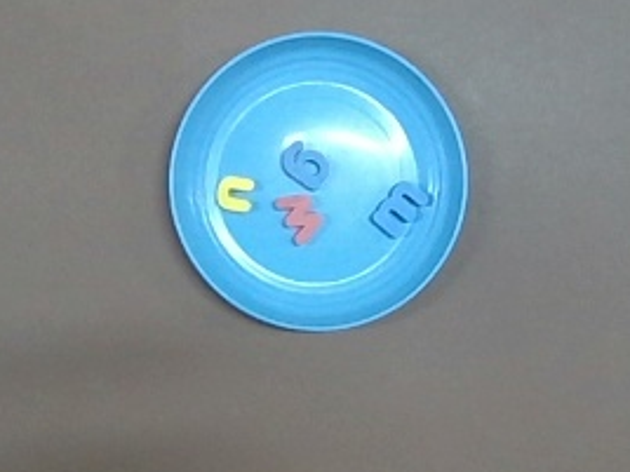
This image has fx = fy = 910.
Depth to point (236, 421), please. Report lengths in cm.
Approximately 63.5cm
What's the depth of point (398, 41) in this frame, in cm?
Approximately 62.8cm
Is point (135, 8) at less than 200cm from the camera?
Yes
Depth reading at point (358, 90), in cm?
Approximately 62.5cm
